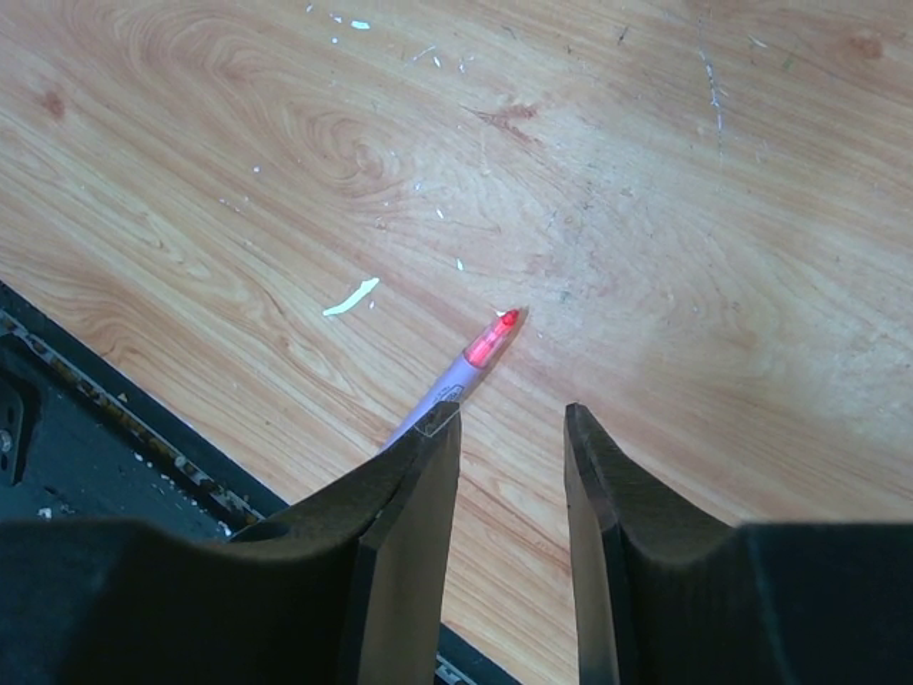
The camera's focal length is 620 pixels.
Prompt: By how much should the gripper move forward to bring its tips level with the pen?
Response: roughly 5.6 cm

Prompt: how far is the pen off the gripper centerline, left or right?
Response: 2.8 cm left

